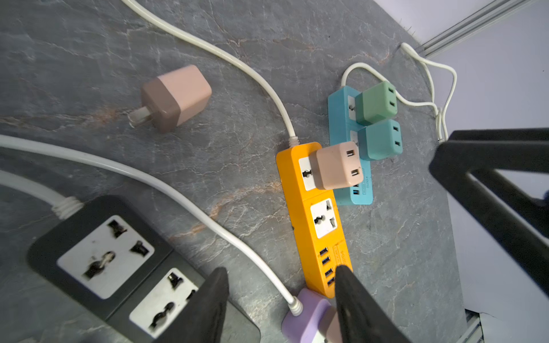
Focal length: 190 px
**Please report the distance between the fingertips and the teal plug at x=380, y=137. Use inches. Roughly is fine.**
Something like 9 inches.

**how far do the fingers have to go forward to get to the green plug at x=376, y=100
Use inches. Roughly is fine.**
8 inches ahead.

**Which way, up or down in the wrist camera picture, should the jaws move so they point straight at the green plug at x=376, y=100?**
Move the hand up.

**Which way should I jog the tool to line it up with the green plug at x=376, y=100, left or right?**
I'm going with right.

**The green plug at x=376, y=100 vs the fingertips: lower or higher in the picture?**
In the picture, the green plug at x=376, y=100 appears higher than the fingertips.

